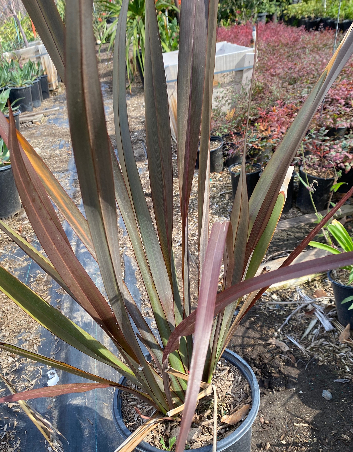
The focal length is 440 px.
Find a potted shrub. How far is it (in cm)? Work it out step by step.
Pixel: (315, 173)
Opposite edges: (311, 211), (319, 132)
Size in pixels = sqrt((319 - 311)**2 + (211 - 132)**2) = 79 px
Physical size ~ 41.2 cm
Distance from the camera = focal length * physical size / size in pixels = 440 * 41.2 / 79 = 229.5 cm
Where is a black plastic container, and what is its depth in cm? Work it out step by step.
Pixel: (316, 194)
Opposite edges: (303, 212), (322, 177)
Size in pixels = sqrt((322 - 303)**2 + (212 - 177)**2) = 40 px
Physical size ~ 20.7 cm
Distance from the camera = focal length * physical size / size in pixels = 440 * 20.7 / 40 = 227.7 cm
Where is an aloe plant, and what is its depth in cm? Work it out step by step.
Pixel: (18, 76)
Opposite edges: (11, 61), (25, 86)
Size in pixels = sqrt((25 - 11)**2 + (86 - 61)**2) = 29 px
Physical size ~ 29.4 cm
Distance from the camera = focal length * physical size / size in pixels = 440 * 29.4 / 29 = 446.1 cm
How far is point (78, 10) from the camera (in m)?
0.81
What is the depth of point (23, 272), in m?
2.09
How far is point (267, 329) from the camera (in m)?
1.75
